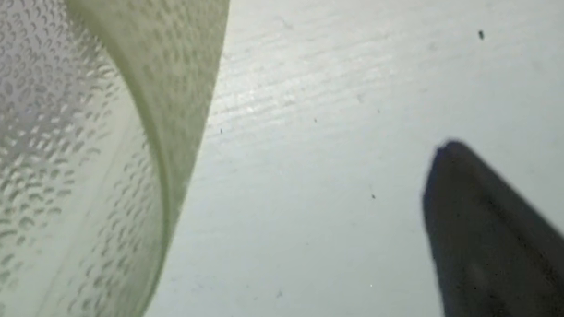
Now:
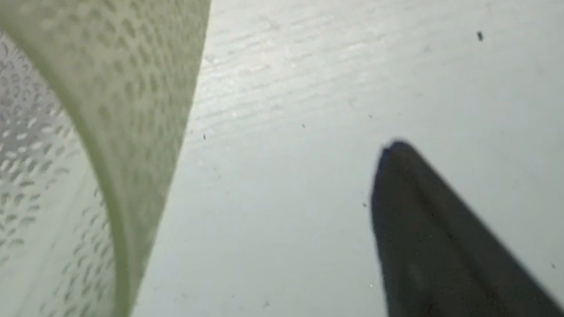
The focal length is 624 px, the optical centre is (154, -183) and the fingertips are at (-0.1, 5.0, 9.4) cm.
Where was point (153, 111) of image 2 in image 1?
[186, 78]
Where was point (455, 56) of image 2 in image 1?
[458, 54]
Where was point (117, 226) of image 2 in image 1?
[160, 165]
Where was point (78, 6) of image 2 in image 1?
out of view
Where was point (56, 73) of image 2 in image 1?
[109, 34]
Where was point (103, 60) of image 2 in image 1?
[145, 28]
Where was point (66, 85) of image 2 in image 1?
[117, 44]
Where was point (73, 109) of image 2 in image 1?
[123, 65]
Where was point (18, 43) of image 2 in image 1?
[72, 14]
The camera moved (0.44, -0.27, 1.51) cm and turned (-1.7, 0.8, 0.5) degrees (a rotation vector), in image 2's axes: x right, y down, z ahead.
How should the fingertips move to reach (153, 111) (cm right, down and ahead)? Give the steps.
Same point in image 1: (186, 78)
Lens distortion: small
With the camera's turn undone = (186, 78) rotated by (1.7, -0.8, -0.5) degrees = (179, 56)
Shift in y = 56 - 111 = -55 px
Pixels from centre = 56 - (-183) = 239 px
Depth = (focal length · move down - pixels from centre · move ahead) / shift = (624 · (-0.27) - 239 · 1.51) / (-55) = (-168.48 - 360.89) / (-55) = -529.37 / (-55) = 9.6 cm
Right of the camera ≈ 0.0 cm
Down from the camera ≈ 4.3 cm
Offset = (right, down, depth) - fingertips = (0.0, 4.3, 9.6) - (-0.1, 5.0, 9.4) = (0.1, -0.7, 0.2) cm
Between the fingers? maybe
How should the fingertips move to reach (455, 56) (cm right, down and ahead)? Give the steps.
Same point in image 1: (458, 54)
Lens distortion: small
With the camera's turn undone = (458, 54) rotated by (1.7, -0.8, -0.5) degrees = (446, 29)
Shift in y = 29 - 56 = -27 px
Pixels from centre = 29 - (-183) = 212 px
Depth = (focal length · move down - pixels from centre · move ahead) / shift = (624 · (-0.27) - 212 · 1.51) / (-27) = (-168.48 - 320.12) / (-27) = -488.6 / (-27) = 18.1 cm
Right of the camera ≈ 8.7 cm
Down from the camera ≈ 6.5 cm
Offset = (right, down, depth) - fingertips = (8.7, 6.5, 18.1) - (-0.1, 5.0, 9.4) = (8.8, 1.5, 8.7) cm
Between the fingers? no
